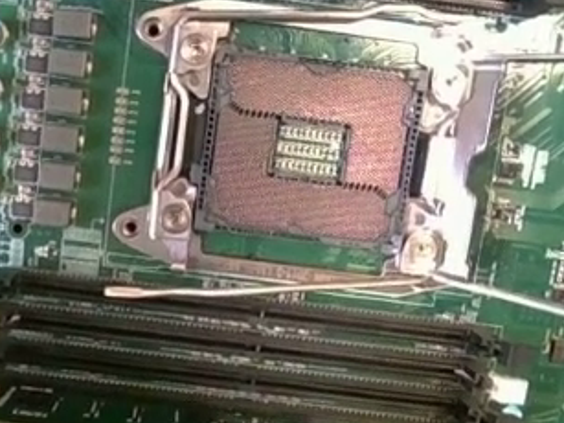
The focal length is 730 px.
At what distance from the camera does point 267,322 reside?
0.208m

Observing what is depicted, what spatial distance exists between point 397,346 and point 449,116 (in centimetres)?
6.6

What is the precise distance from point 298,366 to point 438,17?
0.342ft

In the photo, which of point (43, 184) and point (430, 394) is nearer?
point (43, 184)

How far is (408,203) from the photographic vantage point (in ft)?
0.690

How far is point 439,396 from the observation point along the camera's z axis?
0.215 m

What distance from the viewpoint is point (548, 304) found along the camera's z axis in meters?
0.217

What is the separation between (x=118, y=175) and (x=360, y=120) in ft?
0.228

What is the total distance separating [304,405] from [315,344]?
0.060 feet

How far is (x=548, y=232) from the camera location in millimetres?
219

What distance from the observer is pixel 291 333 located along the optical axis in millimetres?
210

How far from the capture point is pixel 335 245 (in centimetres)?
21.0

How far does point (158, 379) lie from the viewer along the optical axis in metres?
0.207

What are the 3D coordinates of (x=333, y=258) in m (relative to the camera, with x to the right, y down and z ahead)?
(0.014, 0.014, 0.211)

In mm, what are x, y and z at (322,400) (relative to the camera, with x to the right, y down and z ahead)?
(11, 55, 212)

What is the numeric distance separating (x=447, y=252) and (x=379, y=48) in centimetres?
6.0

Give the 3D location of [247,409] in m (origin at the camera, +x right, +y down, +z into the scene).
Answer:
(-0.010, 0.058, 0.209)

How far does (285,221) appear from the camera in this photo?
8.16 inches

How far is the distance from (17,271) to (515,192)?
5.66 inches
